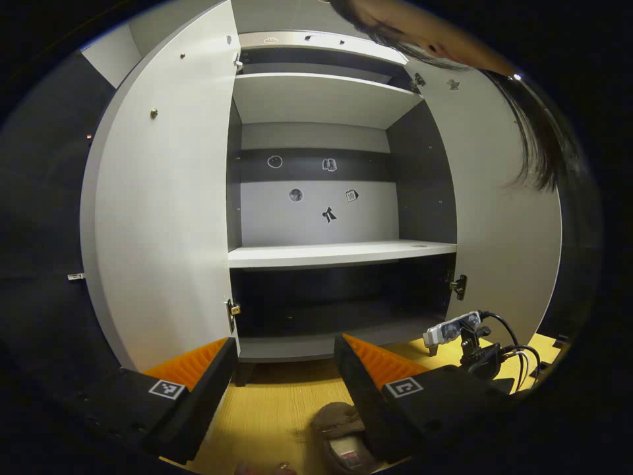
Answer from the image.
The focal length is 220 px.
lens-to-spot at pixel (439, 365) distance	35.9 cm
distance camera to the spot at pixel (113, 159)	6.3 cm
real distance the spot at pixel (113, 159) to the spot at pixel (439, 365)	64.5 cm
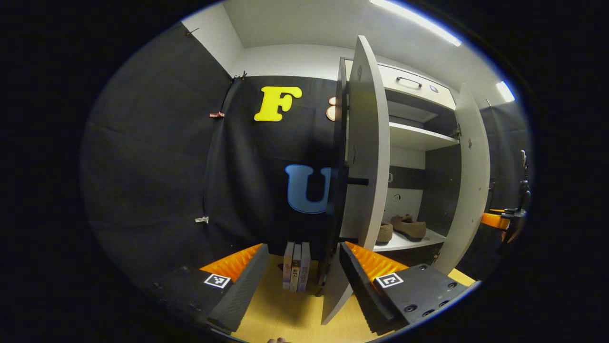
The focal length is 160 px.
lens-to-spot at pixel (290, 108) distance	94.3 cm
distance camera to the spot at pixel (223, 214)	86.9 cm
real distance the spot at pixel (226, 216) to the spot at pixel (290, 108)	92.2 cm
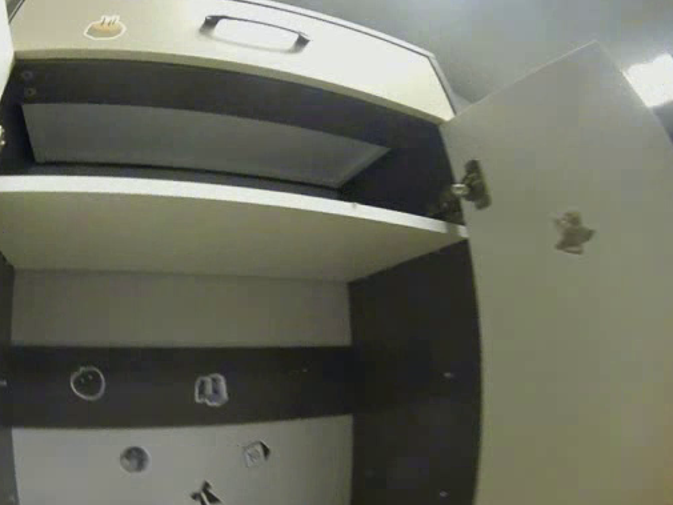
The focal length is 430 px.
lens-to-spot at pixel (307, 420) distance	56.5 cm
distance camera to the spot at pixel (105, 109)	43.6 cm
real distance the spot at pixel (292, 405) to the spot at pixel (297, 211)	32.7 cm
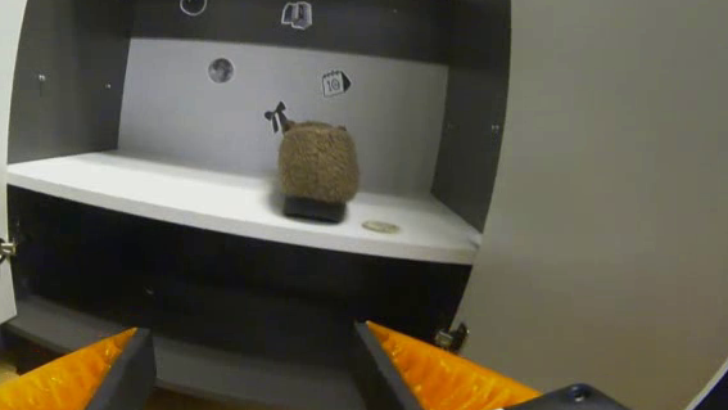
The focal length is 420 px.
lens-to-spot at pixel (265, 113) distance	55.6 cm
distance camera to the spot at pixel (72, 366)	9.6 cm
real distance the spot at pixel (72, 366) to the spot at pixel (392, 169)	52.6 cm
